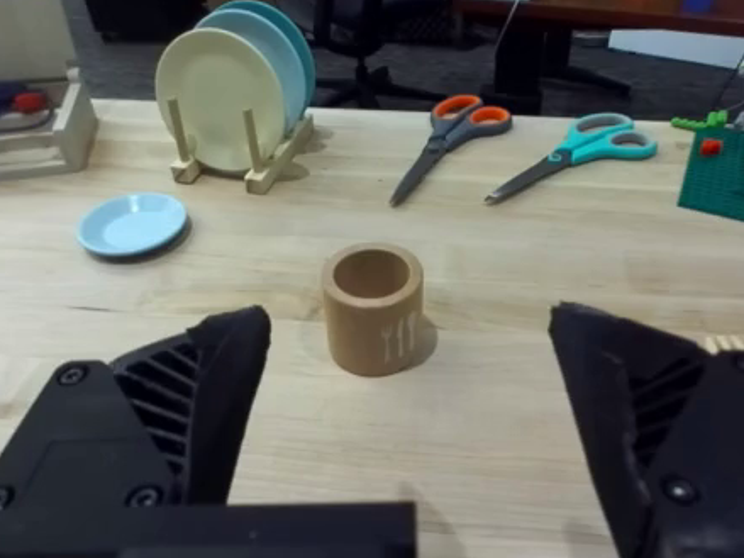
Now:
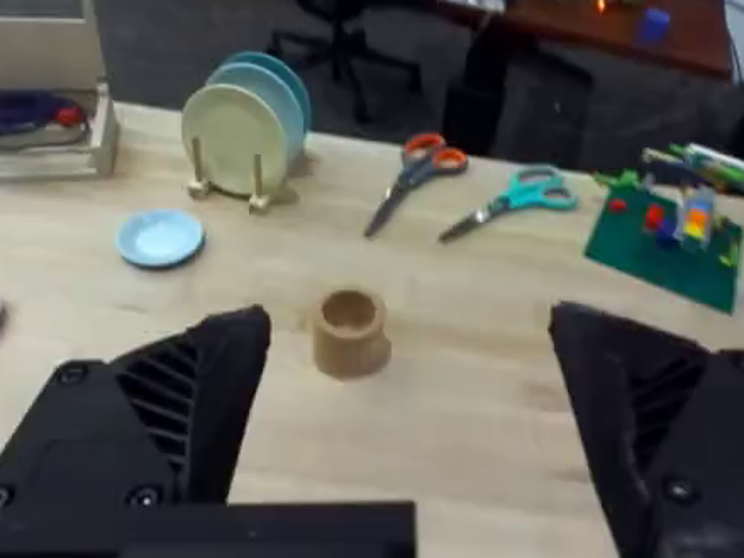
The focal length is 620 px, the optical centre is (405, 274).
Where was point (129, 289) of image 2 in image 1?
[90, 286]
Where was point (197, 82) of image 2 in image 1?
hidden
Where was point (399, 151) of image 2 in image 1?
[427, 116]
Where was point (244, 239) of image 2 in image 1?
[240, 222]
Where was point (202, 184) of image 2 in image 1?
[188, 163]
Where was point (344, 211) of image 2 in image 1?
[365, 181]
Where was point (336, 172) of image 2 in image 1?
[352, 142]
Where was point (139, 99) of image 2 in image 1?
hidden
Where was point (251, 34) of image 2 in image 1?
hidden
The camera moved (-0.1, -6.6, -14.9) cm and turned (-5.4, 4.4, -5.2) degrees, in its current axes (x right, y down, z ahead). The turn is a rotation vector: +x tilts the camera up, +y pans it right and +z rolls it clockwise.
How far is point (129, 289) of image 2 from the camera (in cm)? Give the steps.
In image 1: (90, 286)
Lens distortion: small
Corrected for the turn = (90, 286) rotated by (5.4, -4.4, 5.2) degrees = (29, 194)
Disparity in x = 29 − 129 = -100 px
Pixels from centre = 29 − 405 = -376 px
Depth = (focal length × move right − pixels from centre × move ahead) / disparity = (620 × (-0.1) − (-376) × (-14.9)) / (-100) = (-62 − 5602.4) / (-100) = -5664.4 / (-100) = 56.6 cm
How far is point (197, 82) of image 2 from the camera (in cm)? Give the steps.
In image 1: hidden, so can't triangulate
Depth by eye ≈ 230.2 cm
